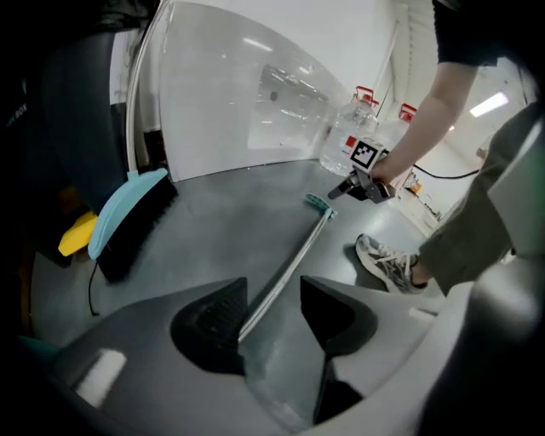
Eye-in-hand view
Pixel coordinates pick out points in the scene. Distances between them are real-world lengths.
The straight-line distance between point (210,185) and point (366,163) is 0.438 m.
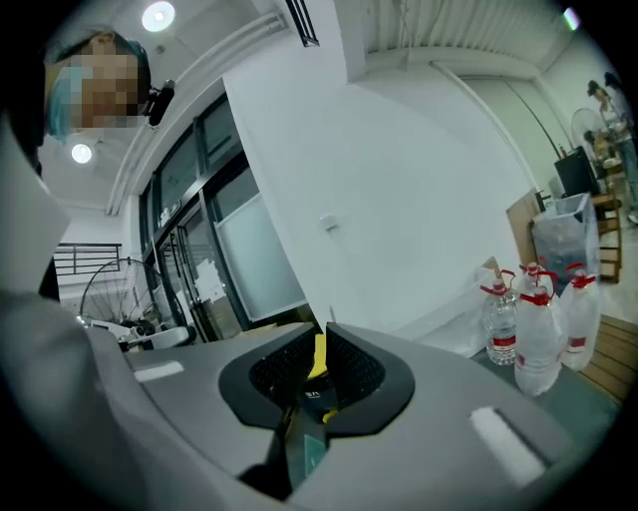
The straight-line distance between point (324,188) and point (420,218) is 0.657 m.
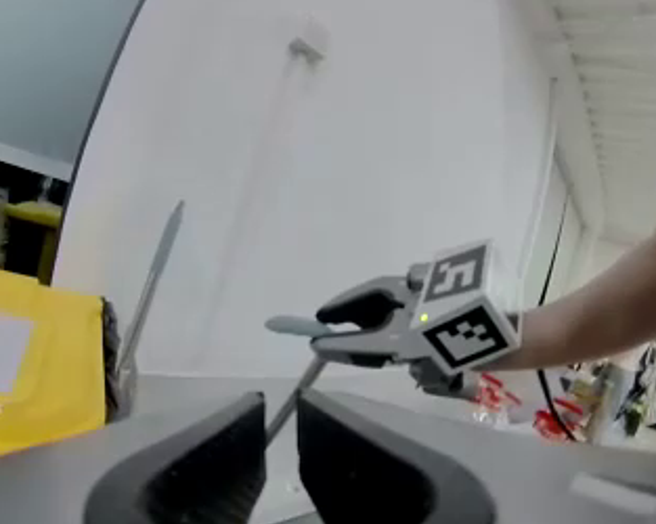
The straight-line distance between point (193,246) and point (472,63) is 1.257 m.
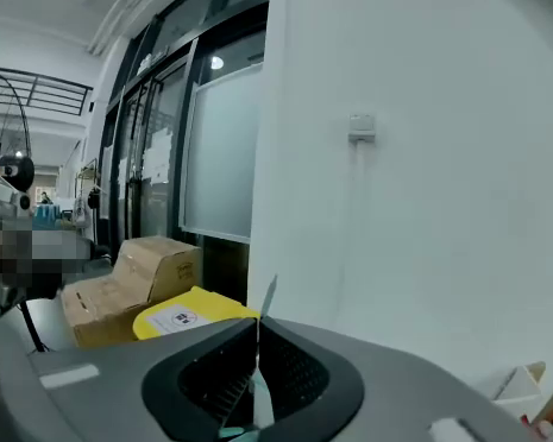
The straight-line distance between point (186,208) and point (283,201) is 1.036 m.
